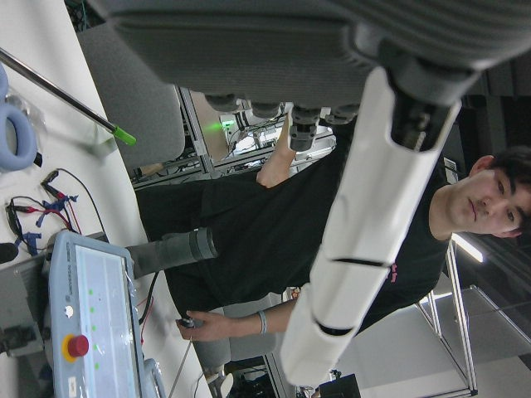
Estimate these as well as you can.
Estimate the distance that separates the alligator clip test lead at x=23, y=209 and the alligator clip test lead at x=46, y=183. 8.7 centimeters
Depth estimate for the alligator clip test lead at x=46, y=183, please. 69.6 centimeters
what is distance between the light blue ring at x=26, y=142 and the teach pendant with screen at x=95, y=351 31.7 centimeters
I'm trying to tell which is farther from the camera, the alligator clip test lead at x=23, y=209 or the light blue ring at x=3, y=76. The alligator clip test lead
